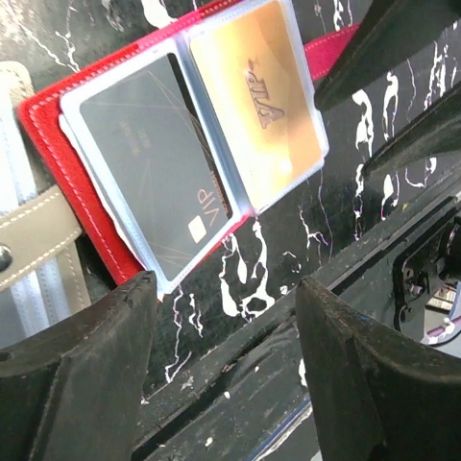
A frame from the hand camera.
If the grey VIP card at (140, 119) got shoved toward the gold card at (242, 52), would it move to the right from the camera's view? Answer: yes
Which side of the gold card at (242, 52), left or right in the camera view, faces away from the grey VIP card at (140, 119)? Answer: right
